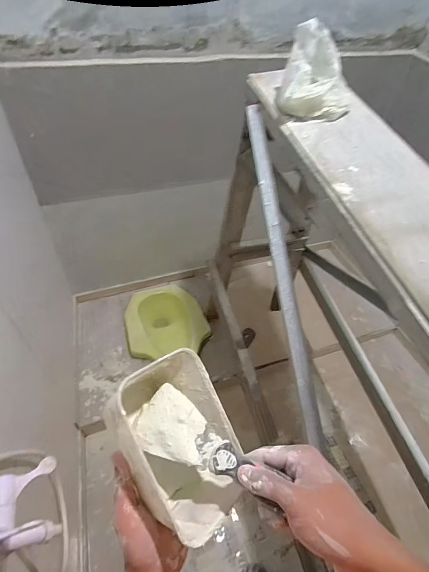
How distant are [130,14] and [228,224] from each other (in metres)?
0.677

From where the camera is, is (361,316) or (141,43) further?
(361,316)

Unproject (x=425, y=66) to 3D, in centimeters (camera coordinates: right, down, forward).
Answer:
(82.8, -86.1, 136.1)

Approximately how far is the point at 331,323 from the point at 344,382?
43.6 centimetres

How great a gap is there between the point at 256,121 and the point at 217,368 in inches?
39.82

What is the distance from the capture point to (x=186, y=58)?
114.9 centimetres

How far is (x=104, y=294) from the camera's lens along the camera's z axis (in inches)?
66.79

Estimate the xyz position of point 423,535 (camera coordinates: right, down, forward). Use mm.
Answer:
(717, 859, 1193)

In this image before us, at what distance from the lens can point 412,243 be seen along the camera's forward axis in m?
0.528

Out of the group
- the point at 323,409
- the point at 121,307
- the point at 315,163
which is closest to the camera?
the point at 315,163

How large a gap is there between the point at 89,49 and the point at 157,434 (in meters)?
1.132

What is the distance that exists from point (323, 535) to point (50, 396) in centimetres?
115.4

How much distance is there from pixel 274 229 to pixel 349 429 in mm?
1167

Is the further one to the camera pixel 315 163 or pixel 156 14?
pixel 156 14

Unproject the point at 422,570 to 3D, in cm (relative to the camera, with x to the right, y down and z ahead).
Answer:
(16.0, 21.9, 26.8)

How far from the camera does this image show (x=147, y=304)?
1.652 meters

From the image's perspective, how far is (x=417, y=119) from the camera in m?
1.448

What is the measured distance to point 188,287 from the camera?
1.808m

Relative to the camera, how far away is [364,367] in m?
1.116

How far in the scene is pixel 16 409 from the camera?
3.307ft

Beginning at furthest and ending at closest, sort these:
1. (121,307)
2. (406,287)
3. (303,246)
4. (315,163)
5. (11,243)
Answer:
(121,307) > (303,246) > (11,243) > (315,163) > (406,287)

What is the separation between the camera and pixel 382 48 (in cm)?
137.9

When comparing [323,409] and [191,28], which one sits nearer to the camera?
[191,28]
